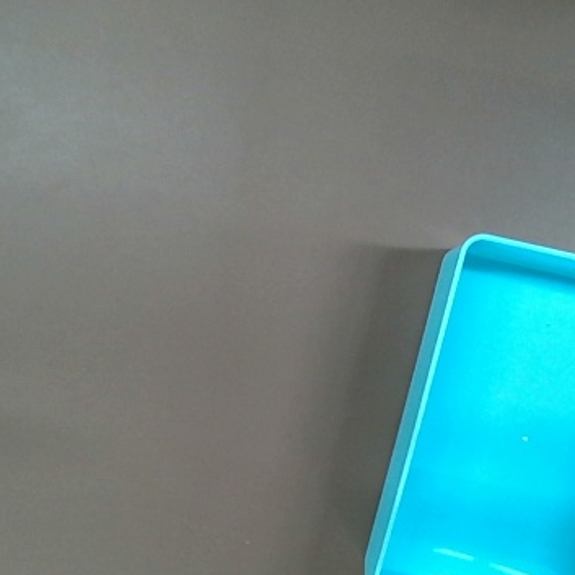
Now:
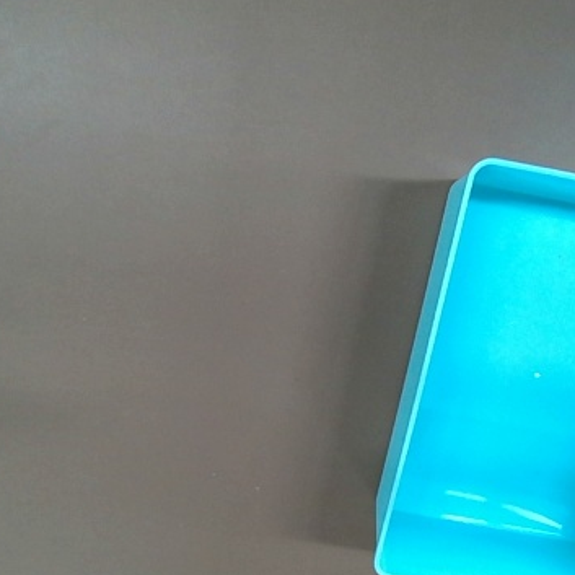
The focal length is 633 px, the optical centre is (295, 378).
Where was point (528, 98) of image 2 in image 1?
[519, 176]
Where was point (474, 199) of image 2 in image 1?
[467, 268]
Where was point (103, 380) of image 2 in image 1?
[99, 430]
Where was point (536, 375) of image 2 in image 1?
[525, 438]
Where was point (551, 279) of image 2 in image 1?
[540, 346]
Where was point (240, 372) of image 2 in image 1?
[235, 426]
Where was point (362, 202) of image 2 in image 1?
[359, 267]
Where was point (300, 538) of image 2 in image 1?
out of view
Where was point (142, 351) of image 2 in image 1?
[139, 402]
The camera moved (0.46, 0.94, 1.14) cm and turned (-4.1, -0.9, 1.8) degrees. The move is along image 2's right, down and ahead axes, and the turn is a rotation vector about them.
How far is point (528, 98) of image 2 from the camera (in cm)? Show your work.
Same point in image 1: (519, 176)
Lens distortion: small
Corrected for the turn = (519, 176) rotated by (4.1, 0.9, -1.8) degrees = (529, 116)
Shift in y = 116 - 98 = 18 px
Pixels from centre = 116 - 378 = -262 px
Depth = (focal length × move down - pixels from centre × move ahead) / shift = (633 × 0.94 - (-262) × 1.14) / 18 = (595.02 - (-298.68)) / 18 = 893.7 / 18 = 49.7 cm
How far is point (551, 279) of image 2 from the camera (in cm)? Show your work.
Same point in image 1: (540, 346)
Lens distortion: small
Corrected for the turn = (540, 346) rotated by (4.1, 0.9, -1.8) degrees = (551, 292)
Shift in y = 292 - 279 = 13 px
Pixels from centre = 292 - 378 = -86 px
Depth = (focal length × move down - pixels from centre × move ahead) / shift = (633 × 0.94 - (-86) × 1.14) / 13 = (595.02 - (-98.04)) / 13 = 693.06 / 13 = 53.3 cm
